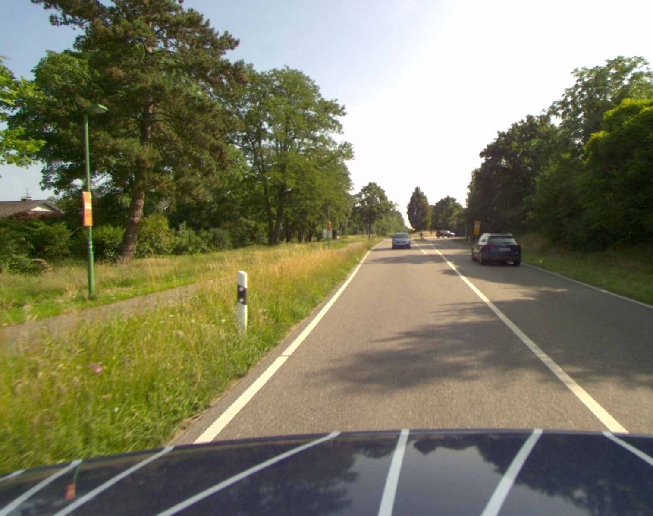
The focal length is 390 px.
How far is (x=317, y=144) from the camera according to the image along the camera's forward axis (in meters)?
43.0

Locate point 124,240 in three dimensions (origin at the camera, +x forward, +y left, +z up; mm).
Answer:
(21815, 9515, 919)

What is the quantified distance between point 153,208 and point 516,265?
25.2 m

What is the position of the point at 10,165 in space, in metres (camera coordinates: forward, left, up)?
(12.38, 8.16, 2.54)

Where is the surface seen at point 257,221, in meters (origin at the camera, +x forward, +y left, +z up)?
(44.34, 6.68, 4.00)

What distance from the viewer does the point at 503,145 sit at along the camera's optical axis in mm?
36399

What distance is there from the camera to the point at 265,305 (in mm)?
6817

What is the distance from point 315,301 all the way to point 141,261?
18347 mm

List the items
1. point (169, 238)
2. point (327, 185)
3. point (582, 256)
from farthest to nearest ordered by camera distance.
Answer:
point (327, 185) > point (169, 238) > point (582, 256)

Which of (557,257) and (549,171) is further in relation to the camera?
(549,171)

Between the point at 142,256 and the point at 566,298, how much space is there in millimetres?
24794

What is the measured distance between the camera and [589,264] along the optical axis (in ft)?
52.2

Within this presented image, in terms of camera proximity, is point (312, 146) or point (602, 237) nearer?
point (602, 237)

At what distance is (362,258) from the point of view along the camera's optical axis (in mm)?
24468

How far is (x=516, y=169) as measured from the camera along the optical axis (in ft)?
118

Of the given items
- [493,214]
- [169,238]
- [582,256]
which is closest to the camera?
[582,256]

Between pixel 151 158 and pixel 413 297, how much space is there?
12.5 m

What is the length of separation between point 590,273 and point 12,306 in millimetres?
17776

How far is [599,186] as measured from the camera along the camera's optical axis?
15.8 meters

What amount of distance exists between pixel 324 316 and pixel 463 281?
5.91 meters

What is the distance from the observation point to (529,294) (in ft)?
31.4

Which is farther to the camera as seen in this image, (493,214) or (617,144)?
(493,214)

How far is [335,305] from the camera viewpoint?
372 inches
